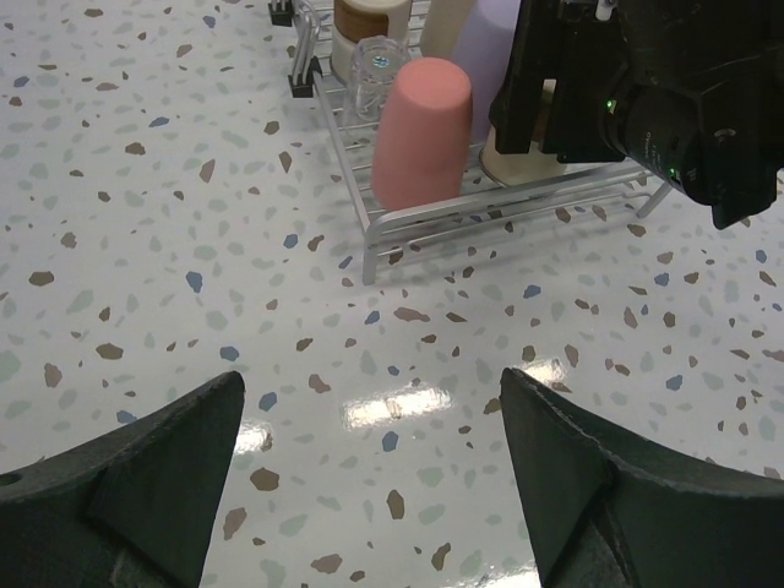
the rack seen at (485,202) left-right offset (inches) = 2.9 to the right
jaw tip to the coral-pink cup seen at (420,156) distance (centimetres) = 23.1
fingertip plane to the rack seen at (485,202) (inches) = 8.3
